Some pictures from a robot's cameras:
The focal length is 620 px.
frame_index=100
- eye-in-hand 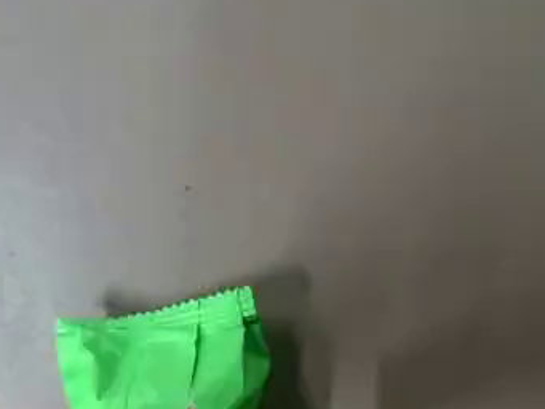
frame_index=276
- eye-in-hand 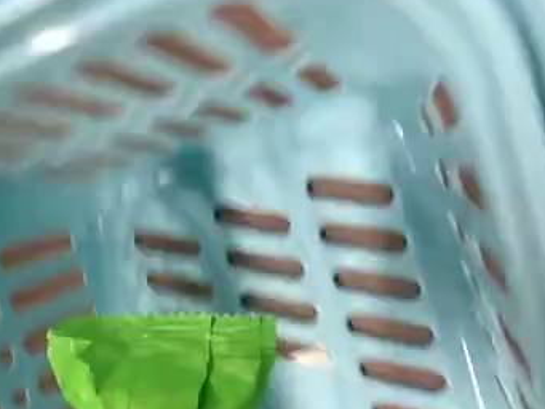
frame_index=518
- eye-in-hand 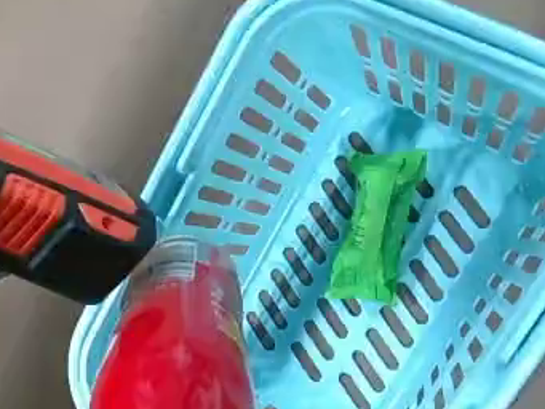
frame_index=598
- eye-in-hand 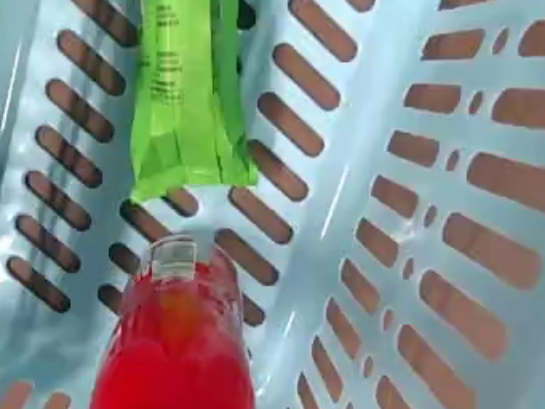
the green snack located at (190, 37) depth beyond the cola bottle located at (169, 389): 3.5 in
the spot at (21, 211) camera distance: 11.2 in
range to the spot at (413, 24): 11.1 in
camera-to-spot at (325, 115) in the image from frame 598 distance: 11.3 in
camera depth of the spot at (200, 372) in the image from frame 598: 6.2 in
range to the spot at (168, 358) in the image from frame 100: 6.1 in
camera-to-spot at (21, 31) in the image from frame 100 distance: 6.9 in
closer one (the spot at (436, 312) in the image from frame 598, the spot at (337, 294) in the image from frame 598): the spot at (436, 312) in the image from frame 598
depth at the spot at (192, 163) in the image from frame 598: 10.4 in
